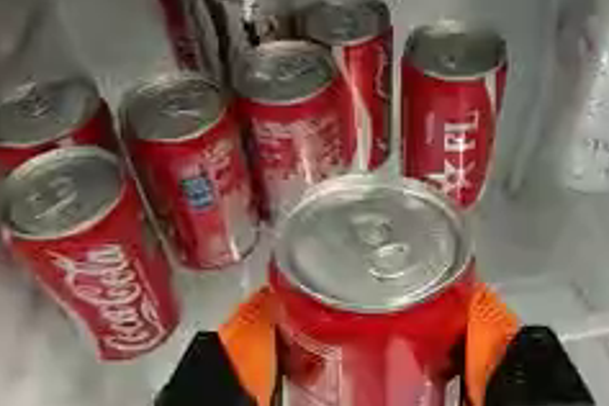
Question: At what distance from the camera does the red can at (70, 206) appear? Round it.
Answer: about 0.26m

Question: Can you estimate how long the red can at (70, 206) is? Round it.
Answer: about 0.11m

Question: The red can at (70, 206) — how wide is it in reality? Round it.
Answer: about 0.05m

